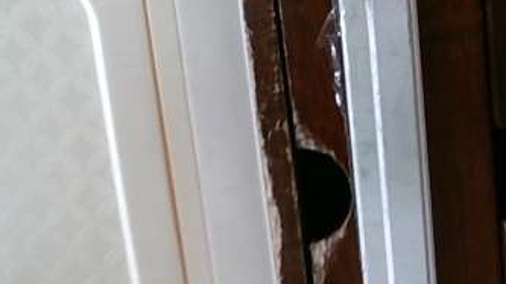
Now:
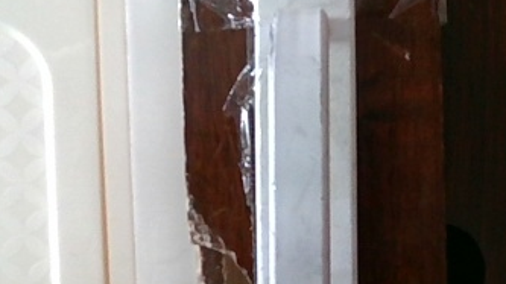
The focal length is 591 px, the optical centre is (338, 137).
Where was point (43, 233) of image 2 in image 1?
[106, 172]
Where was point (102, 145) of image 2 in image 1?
[156, 79]
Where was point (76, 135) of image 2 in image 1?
[129, 72]
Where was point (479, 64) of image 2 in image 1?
out of view
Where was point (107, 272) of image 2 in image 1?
[174, 205]
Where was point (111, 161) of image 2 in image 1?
[167, 95]
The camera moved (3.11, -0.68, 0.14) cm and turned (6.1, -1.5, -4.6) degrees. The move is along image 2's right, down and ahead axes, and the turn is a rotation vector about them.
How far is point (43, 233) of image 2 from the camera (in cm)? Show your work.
Same point in image 1: (106, 172)
Lens distortion: small
Corrected for the turn = (106, 172) rotated by (-6.1, 1.5, 4.6) degrees = (117, 217)
Parallax in x = 117 - 43 = 74 px
Pixels from centre = 117 - 338 = -221 px
Depth = (focal length × move right - pixels from centre × move ahead) / parallax = (591 × 3.11 - (-221) × 0.14) / 74 = (1838.01 - (-30.94)) / 74 = 1868.95 / 74 = 25.3 cm
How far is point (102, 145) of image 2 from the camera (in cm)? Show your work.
Same point in image 1: (156, 79)
Lens distortion: small
Corrected for the turn = (156, 79) rotated by (-6.1, 1.5, 4.6) degrees = (176, 129)
Parallax in x = 176 - 102 = 74 px
Pixels from centre = 176 - 338 = -162 px
Depth = (focal length × move right - pixels from centre × move ahead) / parallax = (591 × 3.11 - (-162) × 0.14) / 74 = (1838.01 - (-22.68)) / 74 = 1860.69 / 74 = 25.1 cm
